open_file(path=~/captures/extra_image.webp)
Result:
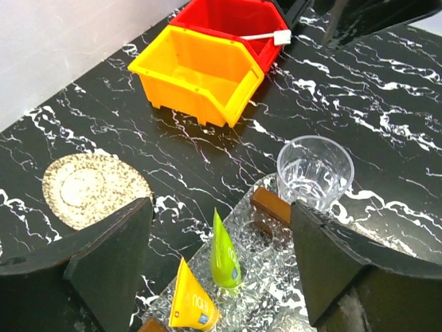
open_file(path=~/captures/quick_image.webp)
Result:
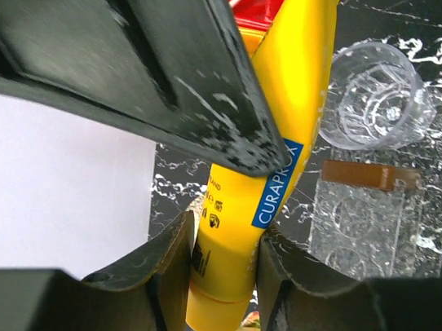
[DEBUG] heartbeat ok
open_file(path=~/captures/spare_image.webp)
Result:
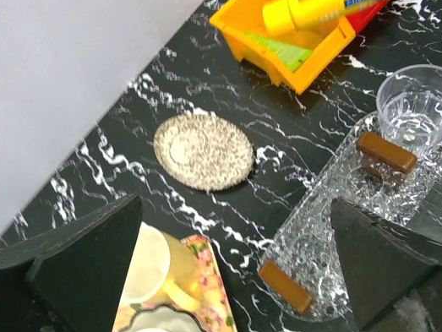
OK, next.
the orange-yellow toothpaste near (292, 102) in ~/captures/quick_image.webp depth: 9.6 cm
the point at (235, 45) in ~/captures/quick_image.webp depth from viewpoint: 8.2 cm
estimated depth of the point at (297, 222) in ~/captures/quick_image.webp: 39.4 cm
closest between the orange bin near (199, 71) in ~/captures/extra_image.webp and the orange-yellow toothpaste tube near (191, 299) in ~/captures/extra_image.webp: The orange-yellow toothpaste tube
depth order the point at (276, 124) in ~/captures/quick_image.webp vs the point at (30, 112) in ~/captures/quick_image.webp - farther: The point at (30, 112) in ~/captures/quick_image.webp
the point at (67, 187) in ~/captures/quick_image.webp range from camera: 56.4 cm
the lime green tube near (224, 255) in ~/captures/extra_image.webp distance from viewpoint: 24.8 cm
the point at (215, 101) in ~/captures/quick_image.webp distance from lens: 8.7 cm
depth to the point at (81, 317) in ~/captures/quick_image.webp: 3.6 cm
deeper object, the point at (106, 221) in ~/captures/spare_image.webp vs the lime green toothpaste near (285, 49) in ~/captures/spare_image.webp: The lime green toothpaste near (285, 49) in ~/captures/spare_image.webp
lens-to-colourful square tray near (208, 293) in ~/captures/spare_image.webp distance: 42.5 cm
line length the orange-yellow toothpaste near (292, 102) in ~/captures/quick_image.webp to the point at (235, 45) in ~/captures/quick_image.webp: 2.6 cm
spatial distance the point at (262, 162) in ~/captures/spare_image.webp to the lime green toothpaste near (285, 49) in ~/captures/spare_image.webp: 16.7 cm
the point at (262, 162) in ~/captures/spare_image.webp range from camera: 46.7 cm
